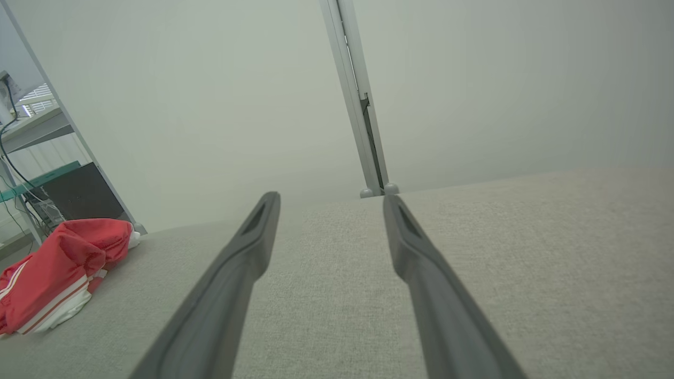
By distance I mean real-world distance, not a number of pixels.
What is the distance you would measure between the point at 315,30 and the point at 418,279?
0.65 metres

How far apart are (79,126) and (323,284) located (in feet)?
3.64

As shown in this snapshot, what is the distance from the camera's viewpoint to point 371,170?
0.73 m

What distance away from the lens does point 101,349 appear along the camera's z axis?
0.920ft

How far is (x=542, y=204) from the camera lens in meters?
0.31

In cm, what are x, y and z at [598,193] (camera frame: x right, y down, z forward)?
(31.3, 0.5, 30.1)

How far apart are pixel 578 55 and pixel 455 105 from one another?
25.1 centimetres

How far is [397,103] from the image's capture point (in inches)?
24.93

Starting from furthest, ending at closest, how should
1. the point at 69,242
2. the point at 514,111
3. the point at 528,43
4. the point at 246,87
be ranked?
the point at 246,87, the point at 514,111, the point at 528,43, the point at 69,242

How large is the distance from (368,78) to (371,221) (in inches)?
15.76

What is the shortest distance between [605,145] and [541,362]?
0.66m

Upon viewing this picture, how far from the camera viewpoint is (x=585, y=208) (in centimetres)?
28.2

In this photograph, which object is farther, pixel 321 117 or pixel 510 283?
pixel 321 117

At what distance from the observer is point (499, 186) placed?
37.4 cm

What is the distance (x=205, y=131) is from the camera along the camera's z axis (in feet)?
2.53

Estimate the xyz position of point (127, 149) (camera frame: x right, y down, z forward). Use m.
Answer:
(-0.722, -0.138, 0.869)

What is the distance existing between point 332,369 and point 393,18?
0.63 metres

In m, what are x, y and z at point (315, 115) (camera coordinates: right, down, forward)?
(-0.057, -0.194, 0.679)

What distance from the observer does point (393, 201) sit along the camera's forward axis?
0.325 feet

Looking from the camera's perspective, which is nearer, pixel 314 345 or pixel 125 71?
pixel 314 345

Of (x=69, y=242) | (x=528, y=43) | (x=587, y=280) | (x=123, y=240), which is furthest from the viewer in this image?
(x=528, y=43)

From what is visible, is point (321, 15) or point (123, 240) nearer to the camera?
point (123, 240)

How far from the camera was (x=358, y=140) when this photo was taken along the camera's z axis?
691 mm
